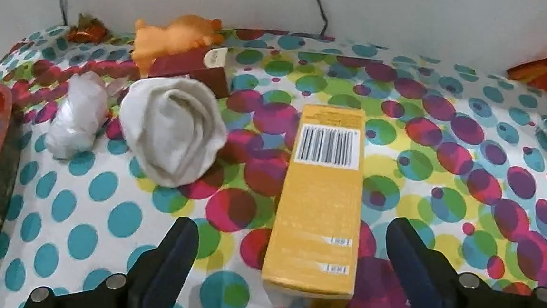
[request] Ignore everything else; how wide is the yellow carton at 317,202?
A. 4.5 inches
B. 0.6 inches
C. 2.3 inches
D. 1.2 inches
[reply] D
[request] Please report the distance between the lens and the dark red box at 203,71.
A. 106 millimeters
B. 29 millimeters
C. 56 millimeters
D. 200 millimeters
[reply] D
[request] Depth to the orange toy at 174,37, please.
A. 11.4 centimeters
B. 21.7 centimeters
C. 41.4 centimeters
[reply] B
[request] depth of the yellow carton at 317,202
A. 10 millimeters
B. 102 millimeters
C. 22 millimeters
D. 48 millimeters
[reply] B
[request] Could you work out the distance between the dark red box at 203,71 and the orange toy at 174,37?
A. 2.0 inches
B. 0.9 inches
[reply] A
